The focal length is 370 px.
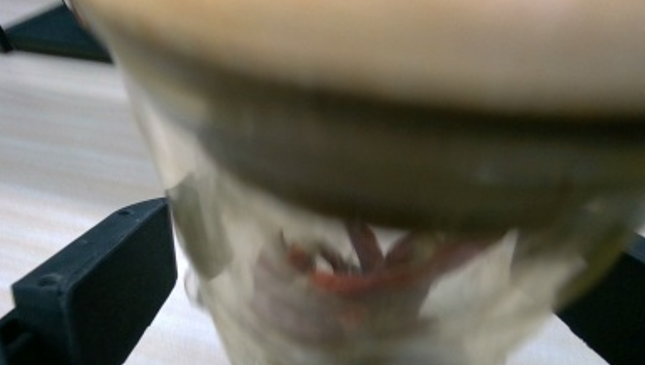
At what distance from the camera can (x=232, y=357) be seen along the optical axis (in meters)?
0.156

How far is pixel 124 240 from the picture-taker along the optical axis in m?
0.068

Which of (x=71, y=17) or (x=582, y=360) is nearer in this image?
(x=582, y=360)

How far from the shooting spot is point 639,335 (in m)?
0.064

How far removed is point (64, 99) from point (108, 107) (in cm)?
4.2

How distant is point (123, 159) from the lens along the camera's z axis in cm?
24.5

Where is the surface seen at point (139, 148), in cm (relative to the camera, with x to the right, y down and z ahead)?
(-12.9, -2.4, 25.4)

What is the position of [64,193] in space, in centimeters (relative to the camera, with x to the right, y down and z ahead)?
(-16.0, 0.7, 22.1)

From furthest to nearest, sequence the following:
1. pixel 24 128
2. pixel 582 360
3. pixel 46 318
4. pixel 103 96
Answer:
1. pixel 103 96
2. pixel 24 128
3. pixel 582 360
4. pixel 46 318

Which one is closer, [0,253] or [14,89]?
[0,253]

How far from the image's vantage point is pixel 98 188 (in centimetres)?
22.5

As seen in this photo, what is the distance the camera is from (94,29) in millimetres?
346

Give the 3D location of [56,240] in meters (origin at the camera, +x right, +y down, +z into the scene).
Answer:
(-0.147, 0.032, 0.196)

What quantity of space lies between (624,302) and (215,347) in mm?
147

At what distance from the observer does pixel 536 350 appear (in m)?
0.162

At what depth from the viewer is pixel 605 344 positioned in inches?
2.73

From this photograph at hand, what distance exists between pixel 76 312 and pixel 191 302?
12.7 centimetres

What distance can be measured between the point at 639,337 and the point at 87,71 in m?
0.401

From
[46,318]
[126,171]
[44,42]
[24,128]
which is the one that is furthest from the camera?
[44,42]

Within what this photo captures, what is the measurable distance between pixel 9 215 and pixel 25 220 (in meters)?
0.012

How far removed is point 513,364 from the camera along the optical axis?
15.7cm

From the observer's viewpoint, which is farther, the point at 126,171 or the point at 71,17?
the point at 71,17
